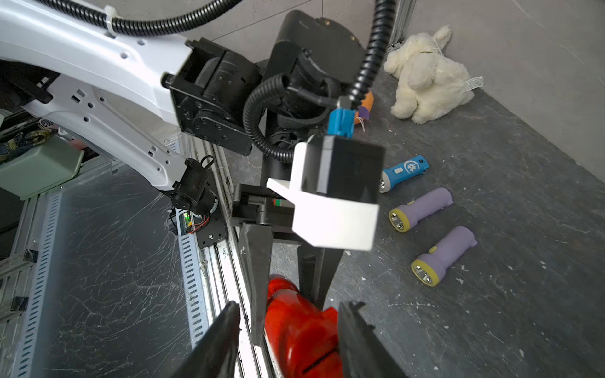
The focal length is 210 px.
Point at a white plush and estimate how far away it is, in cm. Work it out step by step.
Position in the image: (431, 88)
Edge pixels: (408, 38), (439, 117)
Apparent span = √((439 − 408)² + (117 − 38)²) = 85 px
Real span ≈ 21.2 cm
Distance = focal length × real span / apparent span = 210 × 21.2 / 85 = 52.4 cm
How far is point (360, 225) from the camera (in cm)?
8.2
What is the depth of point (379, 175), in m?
0.083
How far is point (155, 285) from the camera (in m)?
0.468
